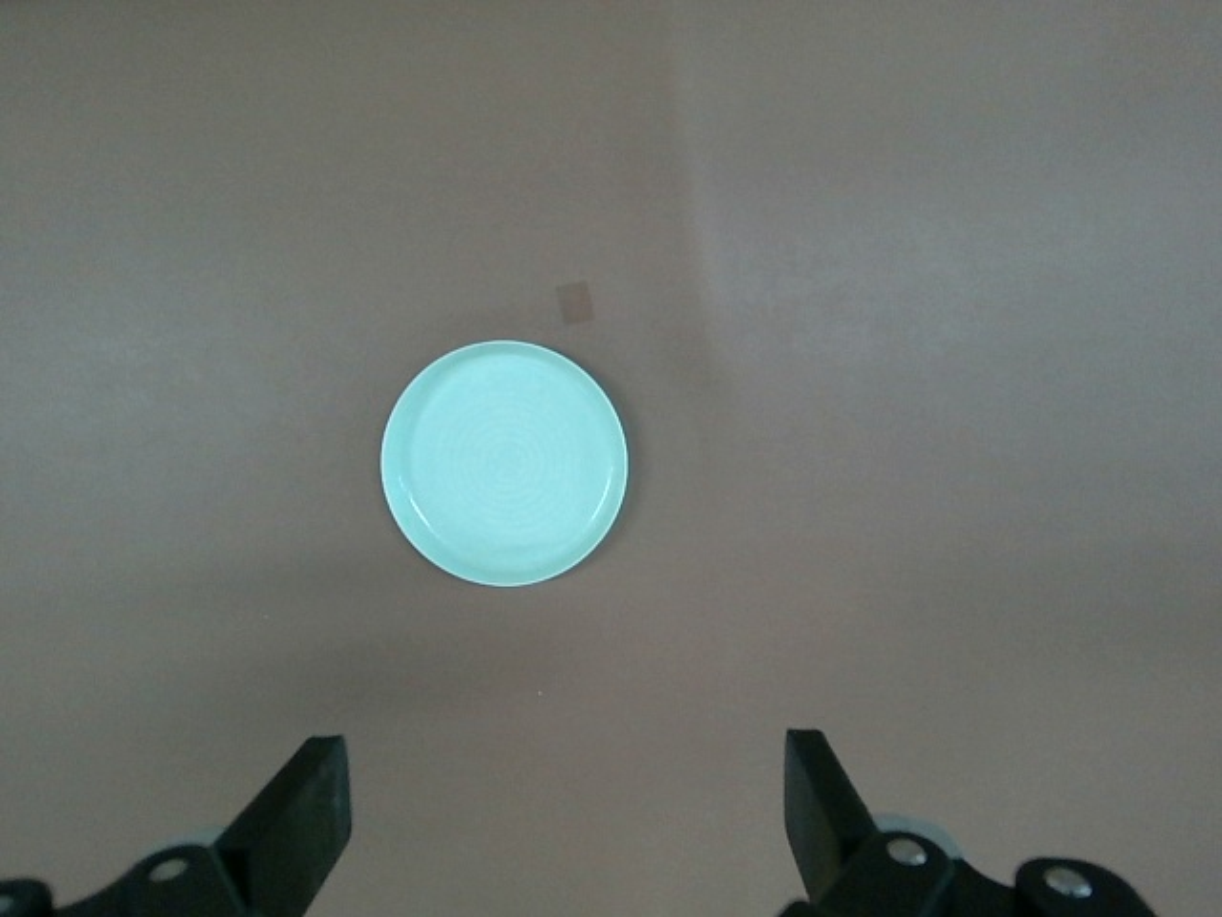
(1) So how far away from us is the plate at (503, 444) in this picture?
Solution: approximately 57.0 cm
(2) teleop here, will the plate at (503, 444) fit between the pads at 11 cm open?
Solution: no
